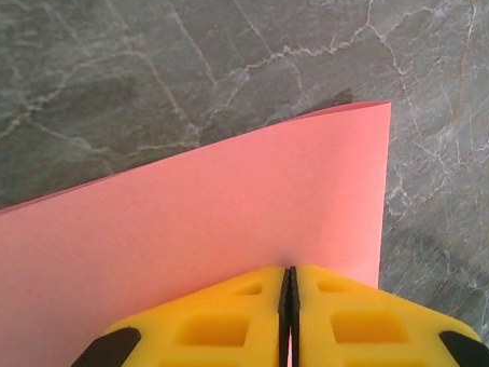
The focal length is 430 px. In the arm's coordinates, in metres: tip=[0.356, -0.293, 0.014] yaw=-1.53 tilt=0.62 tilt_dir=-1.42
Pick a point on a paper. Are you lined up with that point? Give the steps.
Paper: at (44, 271)
Where the gripper would land if lowered straight down: (286, 282)
Error right in the picture ≈ -0.043 m
Error up in the picture ≈ 0.026 m
Picture right, in the arm's axes = (cos(yaw), sin(yaw)) = (cos(-1.53), sin(-1.53)) = (0.041, -0.999)
Picture up, in the arm's axes = (-sin(yaw), cos(yaw)) = (0.999, 0.041)
Move = error right × picture right + error up × picture up = -0.043 × (0.041, -0.999) + 0.026 × (0.999, 0.041) = (0.024, 0.044) m
Goal = tip + move = (0.356, -0.293) + (0.024, 0.044) = (0.380, -0.249) m
Distance to move = √(0.024² + 0.044²) = 0.050 m
Lined up (within 0.02 m)? 0.050 ≥ 0.02, so no
